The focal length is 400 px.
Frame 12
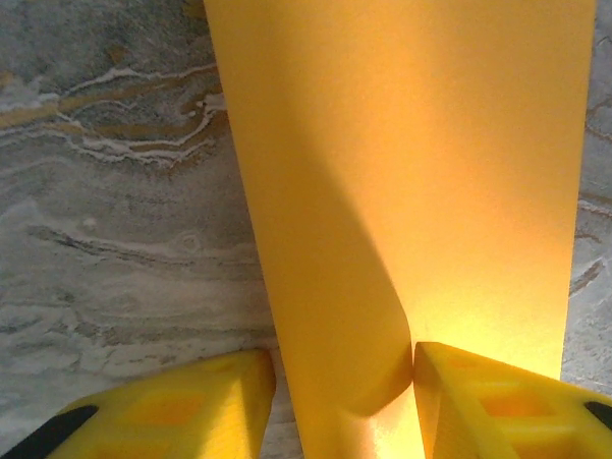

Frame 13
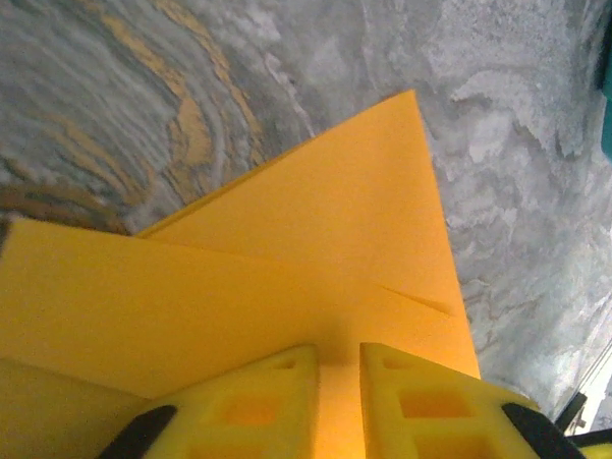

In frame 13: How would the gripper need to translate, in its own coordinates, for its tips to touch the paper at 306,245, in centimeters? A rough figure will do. 1 cm left, 3 cm up, 0 cm back
